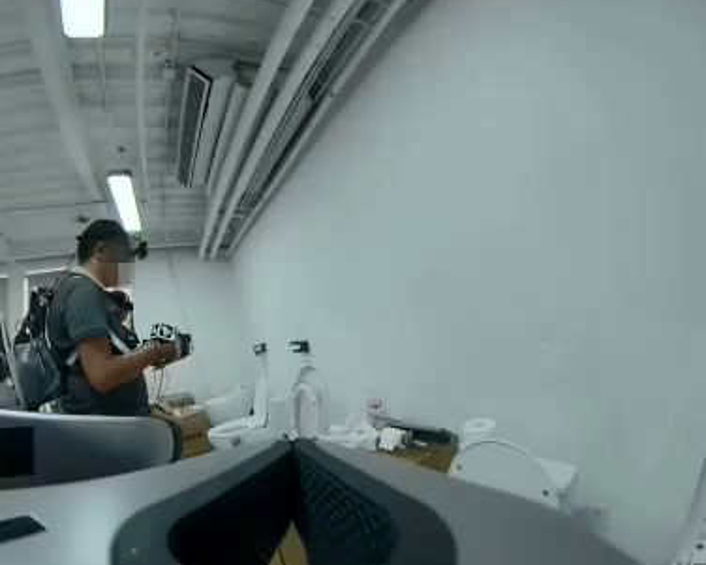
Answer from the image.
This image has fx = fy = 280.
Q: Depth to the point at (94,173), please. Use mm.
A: I'd estimate 1784 millimeters.
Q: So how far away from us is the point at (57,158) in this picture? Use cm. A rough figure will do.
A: Its depth is about 146 centimeters.
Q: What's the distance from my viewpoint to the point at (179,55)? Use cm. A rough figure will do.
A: That's 128 centimeters.
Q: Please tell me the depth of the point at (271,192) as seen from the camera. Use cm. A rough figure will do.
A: The depth is 263 centimeters.
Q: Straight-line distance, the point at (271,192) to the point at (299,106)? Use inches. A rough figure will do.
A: Roughly 42 inches in a straight line.
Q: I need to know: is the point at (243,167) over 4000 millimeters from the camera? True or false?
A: false
